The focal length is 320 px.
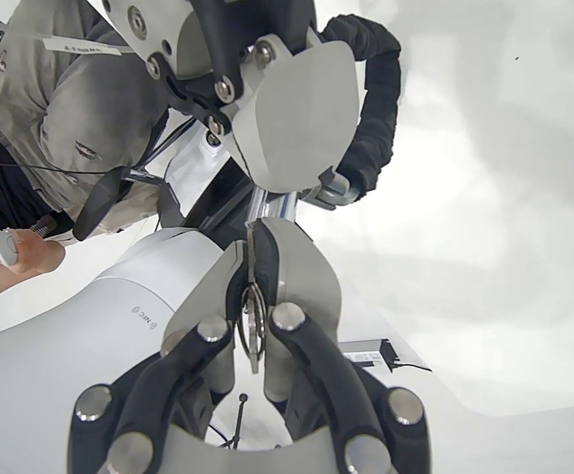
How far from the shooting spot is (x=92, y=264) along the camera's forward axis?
74.91 inches

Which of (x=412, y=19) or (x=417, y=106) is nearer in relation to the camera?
(x=412, y=19)

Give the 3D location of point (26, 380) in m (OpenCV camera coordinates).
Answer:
(-0.244, 0.135, 0.261)

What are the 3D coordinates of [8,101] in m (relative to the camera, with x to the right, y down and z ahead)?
(-0.643, -0.316, 0.650)

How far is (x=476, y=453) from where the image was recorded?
1.53 metres

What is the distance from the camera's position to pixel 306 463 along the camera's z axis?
0.181 ft

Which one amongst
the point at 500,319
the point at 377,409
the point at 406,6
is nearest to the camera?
the point at 377,409

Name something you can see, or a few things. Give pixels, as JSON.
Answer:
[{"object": "key ring", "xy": [252, 319]}]

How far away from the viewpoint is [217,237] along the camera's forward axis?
0.91 m

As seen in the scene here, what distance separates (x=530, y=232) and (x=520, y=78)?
16.5 cm

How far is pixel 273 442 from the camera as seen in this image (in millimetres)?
2328

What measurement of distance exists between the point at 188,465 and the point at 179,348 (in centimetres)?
3.0

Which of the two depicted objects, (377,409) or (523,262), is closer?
(377,409)

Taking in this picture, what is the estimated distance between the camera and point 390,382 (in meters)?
1.52

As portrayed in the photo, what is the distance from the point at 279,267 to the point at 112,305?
374 mm

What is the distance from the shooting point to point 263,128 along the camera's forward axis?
0.385ft

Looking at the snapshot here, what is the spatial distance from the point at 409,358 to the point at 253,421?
4.600 feet

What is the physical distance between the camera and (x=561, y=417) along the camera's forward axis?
122.9 cm
